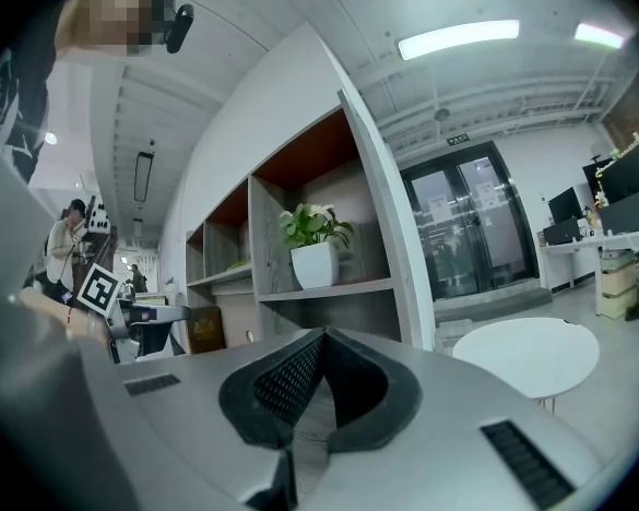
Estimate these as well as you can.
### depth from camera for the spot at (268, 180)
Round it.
about 0.37 metres

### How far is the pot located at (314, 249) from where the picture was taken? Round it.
about 0.26 metres

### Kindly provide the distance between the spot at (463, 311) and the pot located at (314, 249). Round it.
about 2.86 metres

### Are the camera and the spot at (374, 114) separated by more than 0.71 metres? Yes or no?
yes

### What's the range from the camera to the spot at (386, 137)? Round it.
about 1.84 metres

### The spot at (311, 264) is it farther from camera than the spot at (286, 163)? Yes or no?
no

